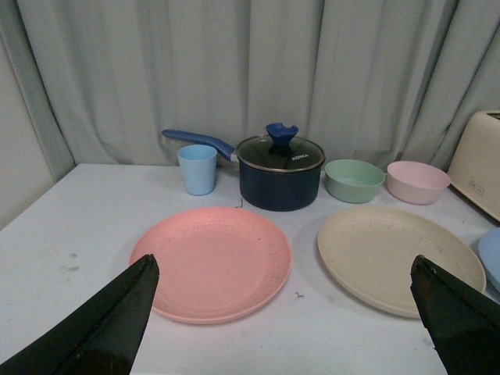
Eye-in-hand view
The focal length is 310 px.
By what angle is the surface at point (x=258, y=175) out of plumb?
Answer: 8°
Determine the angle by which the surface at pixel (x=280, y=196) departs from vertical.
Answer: 6°
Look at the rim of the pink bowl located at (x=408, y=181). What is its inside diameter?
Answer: 4.4 inches
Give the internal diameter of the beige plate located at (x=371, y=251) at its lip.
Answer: 8.6 inches
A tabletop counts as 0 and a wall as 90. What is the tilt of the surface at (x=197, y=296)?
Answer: 1°
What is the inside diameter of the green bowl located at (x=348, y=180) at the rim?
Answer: 4.2 inches
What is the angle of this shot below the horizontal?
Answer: 30°
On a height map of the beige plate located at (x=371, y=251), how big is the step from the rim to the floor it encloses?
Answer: 1.0 inches
